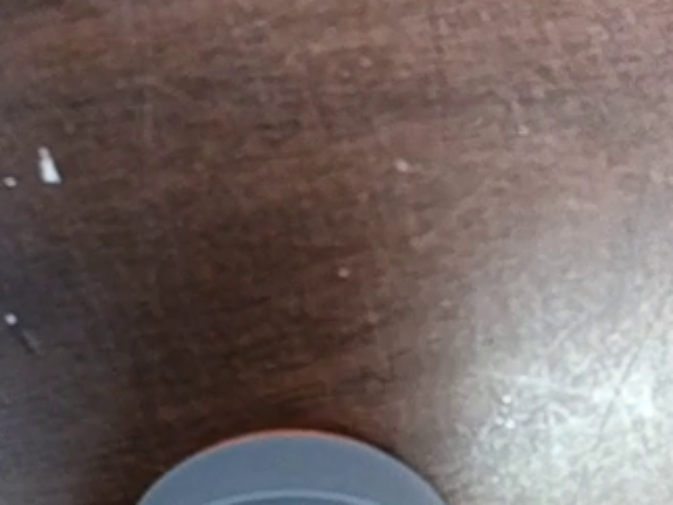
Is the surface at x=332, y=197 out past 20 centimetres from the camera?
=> No
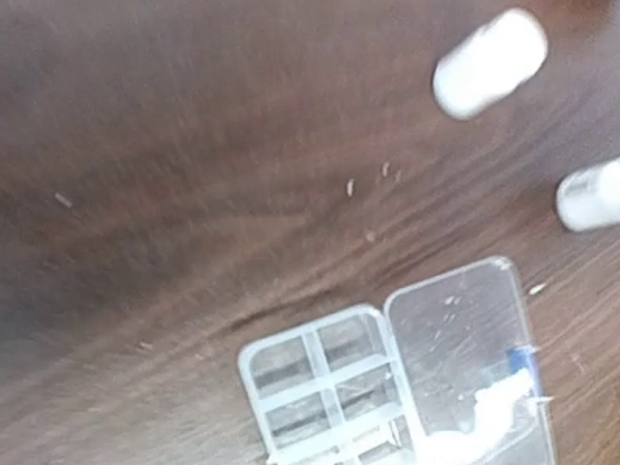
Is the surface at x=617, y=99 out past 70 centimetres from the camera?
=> No
